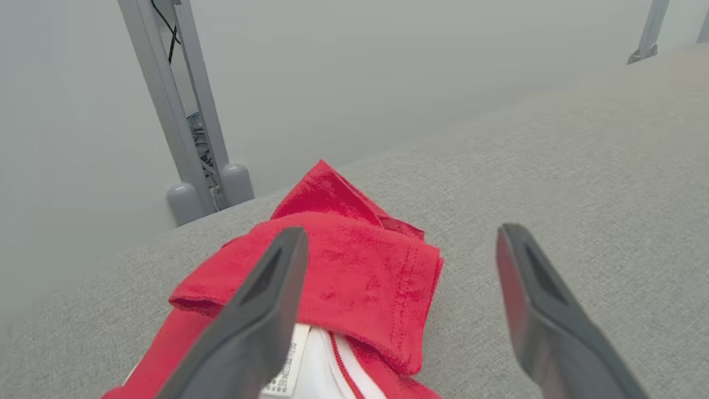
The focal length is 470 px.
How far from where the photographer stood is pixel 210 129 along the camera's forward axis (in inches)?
27.89

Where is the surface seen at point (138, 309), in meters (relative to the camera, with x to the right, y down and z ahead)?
(-0.141, 0.071, 0.323)

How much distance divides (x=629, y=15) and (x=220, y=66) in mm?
944

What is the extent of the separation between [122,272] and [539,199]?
31.2cm

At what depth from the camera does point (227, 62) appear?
66.5 cm

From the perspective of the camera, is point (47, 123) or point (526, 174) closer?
point (526, 174)

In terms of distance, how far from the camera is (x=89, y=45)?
1.829ft

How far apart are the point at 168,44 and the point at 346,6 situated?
0.264m

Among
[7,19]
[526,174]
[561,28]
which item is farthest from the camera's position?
[561,28]

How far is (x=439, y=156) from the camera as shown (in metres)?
0.407

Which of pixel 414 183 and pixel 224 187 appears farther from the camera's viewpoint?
pixel 224 187

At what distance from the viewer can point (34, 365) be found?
12.03 inches

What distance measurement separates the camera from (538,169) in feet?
1.248

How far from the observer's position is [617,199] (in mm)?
348

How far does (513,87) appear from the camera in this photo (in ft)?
3.250

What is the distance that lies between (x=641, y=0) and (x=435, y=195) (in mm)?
994

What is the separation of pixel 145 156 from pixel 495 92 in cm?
68.1

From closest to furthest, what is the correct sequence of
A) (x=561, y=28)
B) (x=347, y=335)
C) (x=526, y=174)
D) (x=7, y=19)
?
(x=347, y=335), (x=526, y=174), (x=7, y=19), (x=561, y=28)

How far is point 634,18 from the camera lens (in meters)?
1.038

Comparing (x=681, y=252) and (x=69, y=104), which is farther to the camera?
(x=69, y=104)

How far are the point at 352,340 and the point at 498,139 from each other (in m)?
0.270

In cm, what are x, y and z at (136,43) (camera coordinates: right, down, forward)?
(-26.9, -19.3, 58.3)

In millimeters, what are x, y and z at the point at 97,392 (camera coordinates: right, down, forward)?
(-143, 107, 280)
